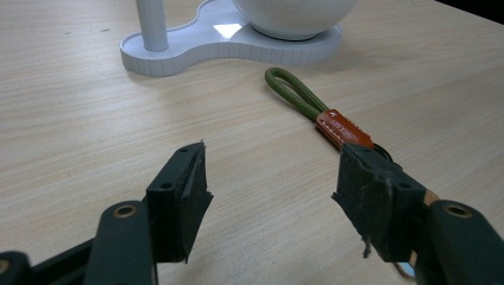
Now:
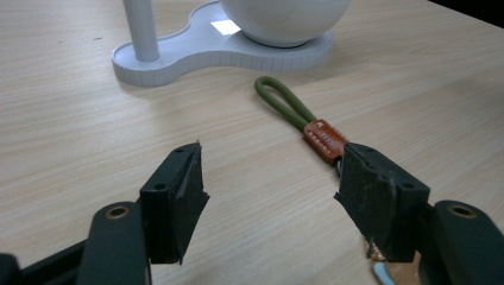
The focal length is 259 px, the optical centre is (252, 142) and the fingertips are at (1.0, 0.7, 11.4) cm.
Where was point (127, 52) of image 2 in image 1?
[136, 43]
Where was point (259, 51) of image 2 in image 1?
[269, 44]
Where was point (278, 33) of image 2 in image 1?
[288, 26]
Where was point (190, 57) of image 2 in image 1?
[199, 48]
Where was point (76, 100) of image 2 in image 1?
[84, 88]
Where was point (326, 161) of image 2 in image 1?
[340, 150]
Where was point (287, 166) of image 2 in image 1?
[300, 155]
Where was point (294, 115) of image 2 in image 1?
[305, 106]
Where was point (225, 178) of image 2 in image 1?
[237, 166]
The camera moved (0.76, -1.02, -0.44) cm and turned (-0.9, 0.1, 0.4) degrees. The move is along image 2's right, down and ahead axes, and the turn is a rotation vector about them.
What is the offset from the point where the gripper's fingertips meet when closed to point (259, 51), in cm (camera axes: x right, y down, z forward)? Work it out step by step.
Match in image 1: (269, 44)
Lens distortion: small
Corrected for the turn = (269, 44) rotated by (0.9, -0.1, -0.4) degrees = (268, 39)
Parallax in y = 39 − 51 = -12 px
Pixels from centre = 39 − 142 = -103 px
Depth = (focal length × move down − pixels from centre × move ahead) / parallax = (259 × (-1.02) − (-103) × (-0.44)) / (-12) = (-264.18 − 45.32) / (-12) = -309.5 / (-12) = 25.8 cm
Right of the camera = (x − centre x) × depth / focal length = (259 − 252) × 25.8 / 259 = 0.7 cm
Down from the camera = (y − centre y) × depth / focal length = (51 − 142) × 25.8 / 259 = -9.1 cm
From the fingertips = (right, down, depth) − fingertips = (0.7, -9.1, 25.8) − (1.0, 0.7, 11.4) = (-0.3, -9.8, 14.4) cm
Would the fingertips close on that exact spot? no
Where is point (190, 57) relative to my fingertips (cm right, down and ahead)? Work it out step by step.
Match in image 1: (199, 48)
Lens distortion: small
Corrected for the turn = (199, 48) rotated by (0.9, -0.1, -0.4) degrees = (198, 44)
Parallax in y = 44 − 57 = -13 px
Pixels from centre = 44 − 142 = -98 px
Depth = (focal length × move down − pixels from centre × move ahead) / parallax = (259 × (-1.02) − (-98) × (-0.44)) / (-13) = (-264.18 − 43.12) / (-13) = -307.3 / (-13) = 23.6 cm
Right of the camera = (x − centre x) × depth / focal length = (190 − 252) × 23.6 / 259 = -5.6 cm
Down from the camera = (y − centre y) × depth / focal length = (57 − 142) × 23.6 / 259 = -7.7 cm
From the fingertips = (right, down, depth) − fingertips = (-5.6, -7.7, 23.6) − (1.0, 0.7, 11.4) = (-6.6, -8.4, 12.2) cm
Would the fingertips close on that exact spot? no
